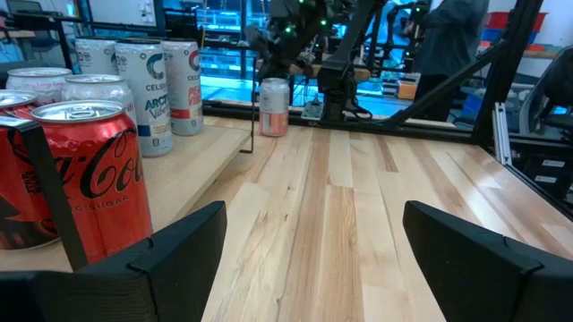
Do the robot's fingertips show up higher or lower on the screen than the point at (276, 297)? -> Higher.
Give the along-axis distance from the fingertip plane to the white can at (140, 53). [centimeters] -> 29.0
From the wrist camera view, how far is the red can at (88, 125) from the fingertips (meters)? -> 0.174
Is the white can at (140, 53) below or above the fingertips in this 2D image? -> Above.
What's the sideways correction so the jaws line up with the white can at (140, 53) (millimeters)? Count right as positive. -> -198
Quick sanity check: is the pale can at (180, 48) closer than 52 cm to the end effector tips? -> Yes.
